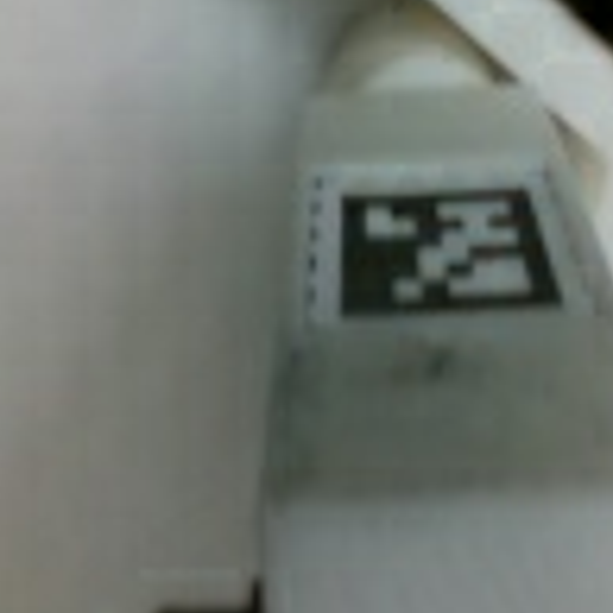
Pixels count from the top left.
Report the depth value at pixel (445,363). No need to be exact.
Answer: 3 inches
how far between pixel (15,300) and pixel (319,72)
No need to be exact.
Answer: 2 inches
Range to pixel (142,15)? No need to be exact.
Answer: 6 inches
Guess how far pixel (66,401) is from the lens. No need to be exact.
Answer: 6 inches
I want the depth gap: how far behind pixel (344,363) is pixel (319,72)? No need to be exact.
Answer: 3 inches
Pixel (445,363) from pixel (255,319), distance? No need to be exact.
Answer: 3 inches
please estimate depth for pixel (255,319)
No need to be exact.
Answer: 6 inches
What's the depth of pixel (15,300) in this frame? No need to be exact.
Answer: 6 inches
